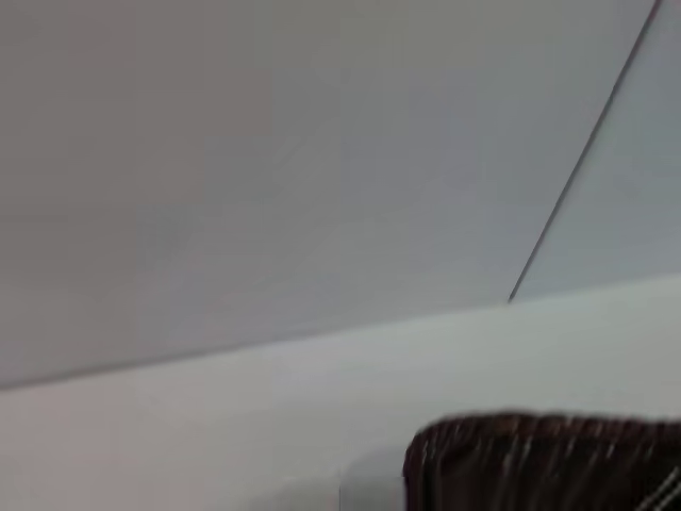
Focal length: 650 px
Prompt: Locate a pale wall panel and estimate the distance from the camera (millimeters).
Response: x=318, y=160, 373 mm

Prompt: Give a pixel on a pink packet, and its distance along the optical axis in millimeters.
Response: I can't answer that: there isn't a pink packet in the photo.

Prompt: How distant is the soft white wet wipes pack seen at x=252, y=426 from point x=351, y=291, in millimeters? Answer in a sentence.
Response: I can't see the soft white wet wipes pack here.

